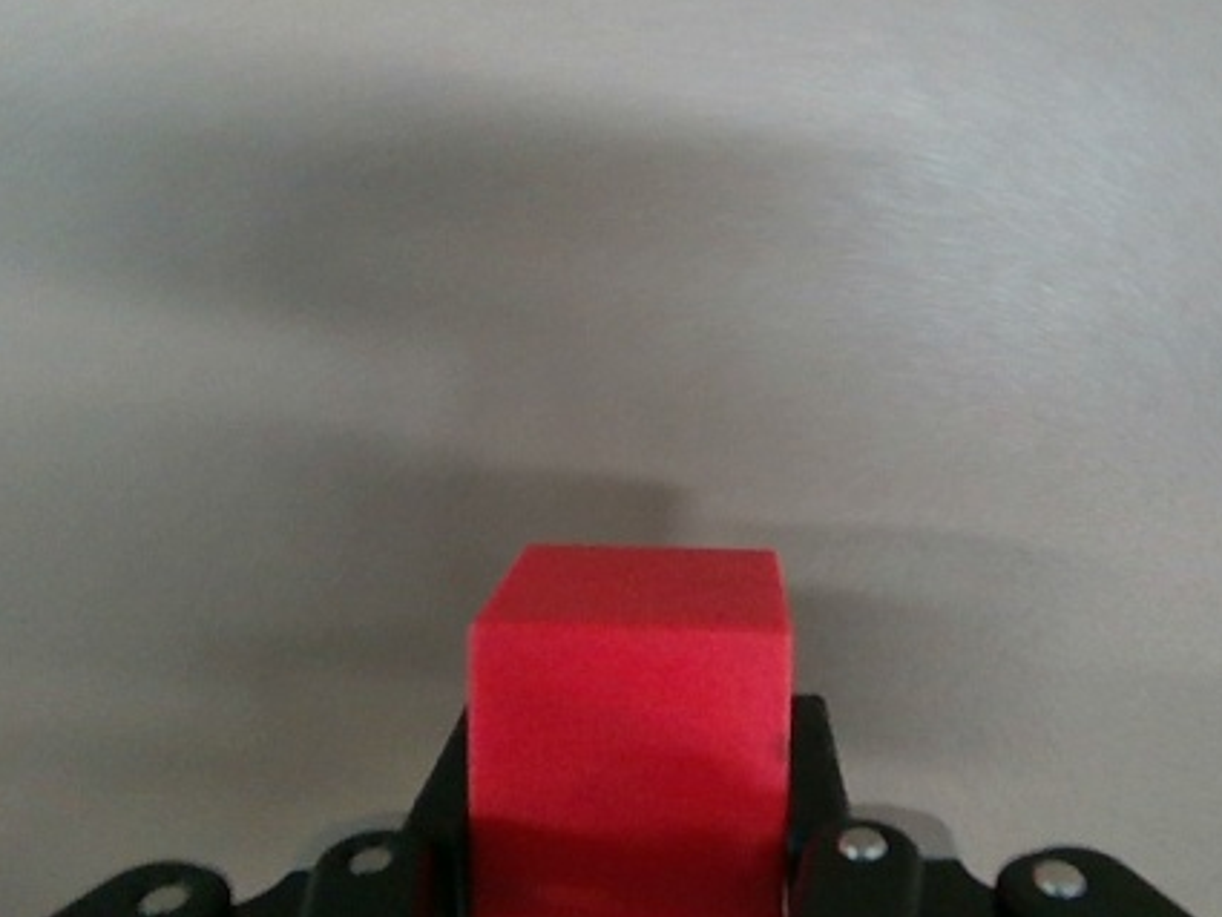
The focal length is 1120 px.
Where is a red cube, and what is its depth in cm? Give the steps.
Position in the image: (631, 671)
Edges: (471, 734), (790, 741)
Size in the image = √((790 − 471)² + (741 − 734)²) = 319 px
Real size ≈ 3.4 cm
Distance = focal length × real size / size in the image = 1120 × 3.4 / 319 = 11.9 cm
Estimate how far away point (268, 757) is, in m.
0.190
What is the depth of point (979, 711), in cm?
19.2
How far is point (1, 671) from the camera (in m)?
0.187
